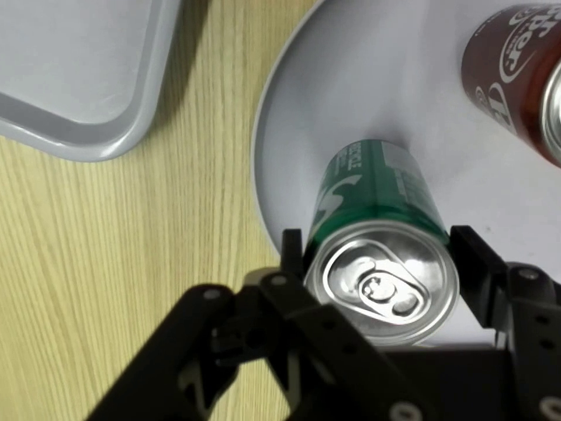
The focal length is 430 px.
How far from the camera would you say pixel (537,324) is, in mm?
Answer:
roughly 90 mm
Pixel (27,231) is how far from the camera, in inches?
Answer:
roughly 13.0 in
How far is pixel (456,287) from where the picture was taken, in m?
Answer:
roughly 0.145 m
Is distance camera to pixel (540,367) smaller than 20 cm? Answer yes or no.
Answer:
yes
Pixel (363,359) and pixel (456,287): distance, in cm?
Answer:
roughly 7.8 cm
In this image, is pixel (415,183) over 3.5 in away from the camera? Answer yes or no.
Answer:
yes
